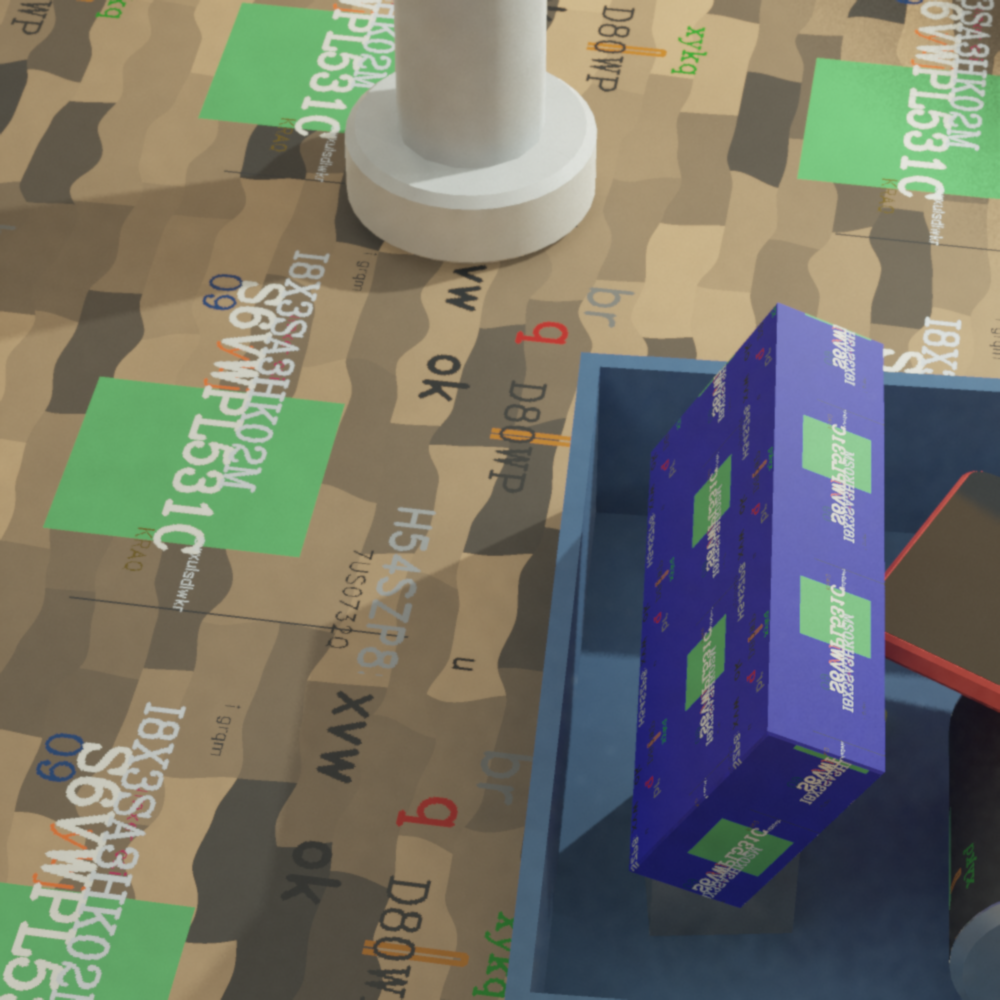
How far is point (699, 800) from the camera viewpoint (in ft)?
3.393

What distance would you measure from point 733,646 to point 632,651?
0.174 meters

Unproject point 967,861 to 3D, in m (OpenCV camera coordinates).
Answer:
(0.148, 0.114, 1.080)

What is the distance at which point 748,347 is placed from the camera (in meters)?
1.123

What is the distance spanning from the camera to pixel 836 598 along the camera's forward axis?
1.048 meters

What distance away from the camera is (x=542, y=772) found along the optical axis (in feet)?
3.553

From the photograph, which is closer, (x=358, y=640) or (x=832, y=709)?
(x=832, y=709)

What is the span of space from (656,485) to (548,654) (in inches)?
3.04

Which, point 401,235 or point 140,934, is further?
point 401,235

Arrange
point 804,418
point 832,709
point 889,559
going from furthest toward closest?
point 889,559, point 804,418, point 832,709

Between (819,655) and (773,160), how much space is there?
0.448 metres

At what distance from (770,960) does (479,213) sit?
0.373m

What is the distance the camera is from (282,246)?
4.574 ft

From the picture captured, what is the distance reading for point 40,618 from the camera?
1.238 metres

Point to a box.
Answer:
(762, 611)

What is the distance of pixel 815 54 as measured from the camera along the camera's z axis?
4.893 ft

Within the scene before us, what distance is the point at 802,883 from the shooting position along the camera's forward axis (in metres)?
1.143

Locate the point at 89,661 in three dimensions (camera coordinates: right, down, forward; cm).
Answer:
(-14.7, 5.8, 122.3)
